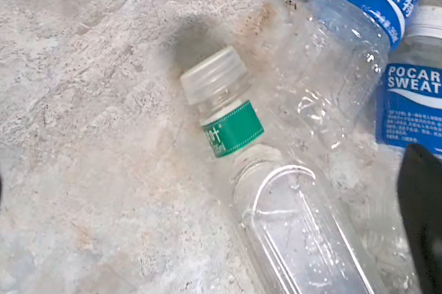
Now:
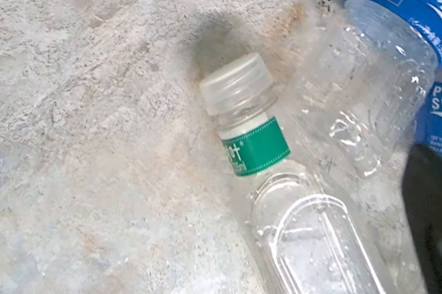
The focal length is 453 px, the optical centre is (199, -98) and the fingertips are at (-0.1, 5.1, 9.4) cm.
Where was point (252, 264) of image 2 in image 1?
[236, 245]
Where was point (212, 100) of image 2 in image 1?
[191, 90]
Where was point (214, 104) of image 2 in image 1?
[193, 93]
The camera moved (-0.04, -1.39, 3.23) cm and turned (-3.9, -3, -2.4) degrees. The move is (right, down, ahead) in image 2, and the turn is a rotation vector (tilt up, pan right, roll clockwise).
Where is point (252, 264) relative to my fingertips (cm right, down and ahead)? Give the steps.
In image 1: (236, 245)
Lens distortion: small
With the camera's turn undone = (236, 245) rotated by (3.9, 3, 2.4) degrees = (244, 202)
Shift in y = 202 - 264 = -62 px
Pixels from centre = 202 - (-98) = 300 px
Depth = (focal length * move down - pixels from centre * move ahead) / shift = (453 * (-1.39) - 300 * 3.23) / (-62) = (-629.67 - 969) / (-62) = -1598.67 / (-62) = 25.8 cm
Right of the camera: about 3.1 cm
Down from the camera: about 19.4 cm
Offset = (right, down, depth) - fingertips = (3.1, 19.4, 25.8) - (-0.1, 5.1, 9.4) = (3.2, 14.3, 16.4) cm
Between the fingers? no
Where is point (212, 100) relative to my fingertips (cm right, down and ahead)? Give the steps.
In image 1: (191, 90)
Lens distortion: small
With the camera's turn undone = (191, 90) rotated by (3.9, 3, 2.4) degrees = (208, 55)
Shift in y = 55 - 100 = -45 px
Pixels from centre = 55 - (-98) = 153 px
Depth = (focal length * move down - pixels from centre * move ahead) / shift = (453 * (-1.39) - 153 * 3.23) / (-45) = (-629.67 - 494.19) / (-45) = -1123.86 / (-45) = 25.0 cm
Right of the camera: about 0.7 cm
Down from the camera: about 10.2 cm
Offset = (right, down, depth) - fingertips = (0.7, 10.2, 25.0) - (-0.1, 5.1, 9.4) = (0.8, 5.1, 15.6) cm
Between the fingers? no
